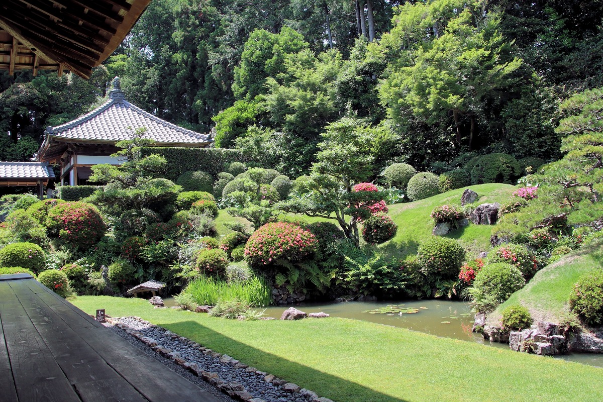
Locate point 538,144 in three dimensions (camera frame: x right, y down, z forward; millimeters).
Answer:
(8959, -2119, 15461)

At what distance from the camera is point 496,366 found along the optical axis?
16.8ft

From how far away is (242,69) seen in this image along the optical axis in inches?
1149

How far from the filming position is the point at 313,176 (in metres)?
12.0

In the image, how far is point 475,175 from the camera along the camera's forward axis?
15039mm

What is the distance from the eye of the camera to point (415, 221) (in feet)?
41.8

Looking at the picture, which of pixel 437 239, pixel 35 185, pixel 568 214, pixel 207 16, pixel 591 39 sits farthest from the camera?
pixel 207 16

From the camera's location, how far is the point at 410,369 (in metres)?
4.92

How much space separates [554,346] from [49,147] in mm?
19116

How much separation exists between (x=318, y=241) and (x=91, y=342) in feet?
30.7

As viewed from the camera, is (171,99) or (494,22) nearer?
(494,22)

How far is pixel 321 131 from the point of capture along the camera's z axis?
76.7ft

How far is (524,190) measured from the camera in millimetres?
10945

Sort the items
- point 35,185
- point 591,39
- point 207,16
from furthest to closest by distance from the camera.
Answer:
point 207,16
point 35,185
point 591,39

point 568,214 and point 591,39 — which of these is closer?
point 568,214

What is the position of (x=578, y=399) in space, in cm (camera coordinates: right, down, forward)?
(281, 202, 416)

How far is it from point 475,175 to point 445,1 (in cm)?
908

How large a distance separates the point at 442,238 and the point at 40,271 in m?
10.4

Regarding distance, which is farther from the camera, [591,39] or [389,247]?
[591,39]

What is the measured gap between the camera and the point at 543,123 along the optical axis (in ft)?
50.2

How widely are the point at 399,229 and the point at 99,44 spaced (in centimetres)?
1057

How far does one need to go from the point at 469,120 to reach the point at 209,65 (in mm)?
23543

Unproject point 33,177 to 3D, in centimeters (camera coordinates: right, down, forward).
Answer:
(-1354, -118, 2069)
